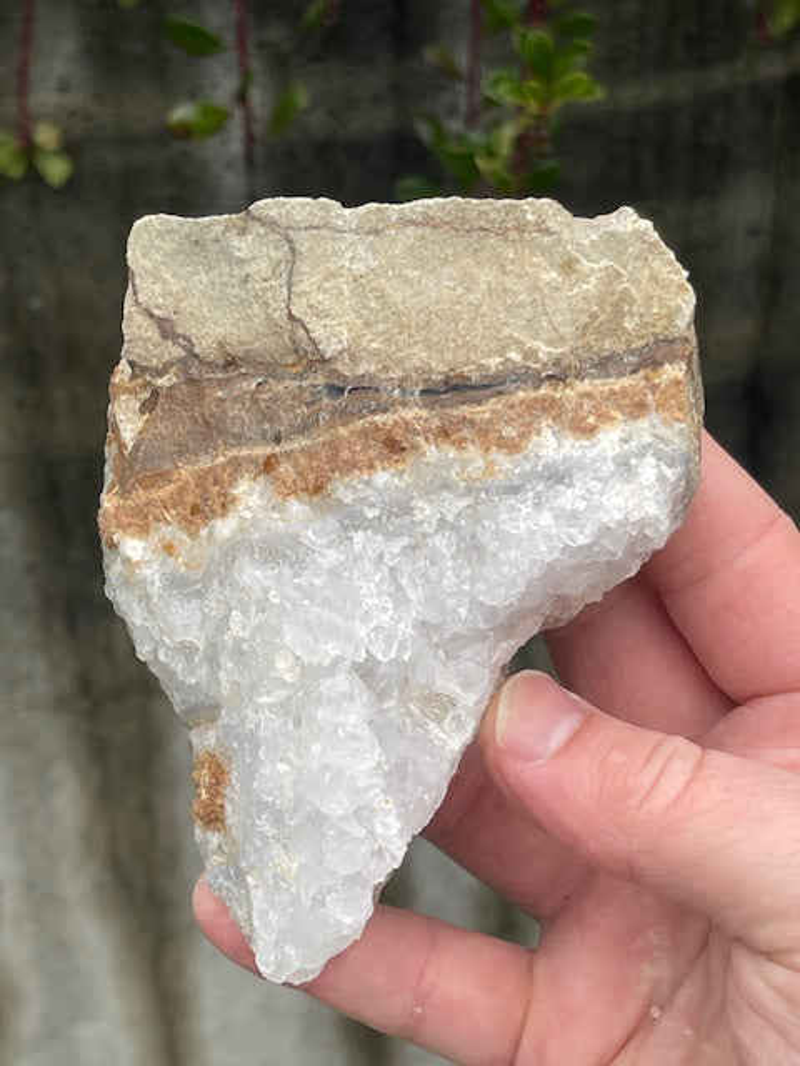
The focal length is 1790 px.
- Figure out the length of the quartz crystal specimen.
- Approx. 13.3 cm
- Could you tell me the width of the quartz crystal specimen?
- Approx. 9.4 cm
- The blurred green leaf at (197, 119) — how wide is it in reality?
- Approx. 0.8 cm
- Of the quartz crystal specimen and the blurred green leaf at (197, 119), which lies nearer to the camera?
- The quartz crystal specimen
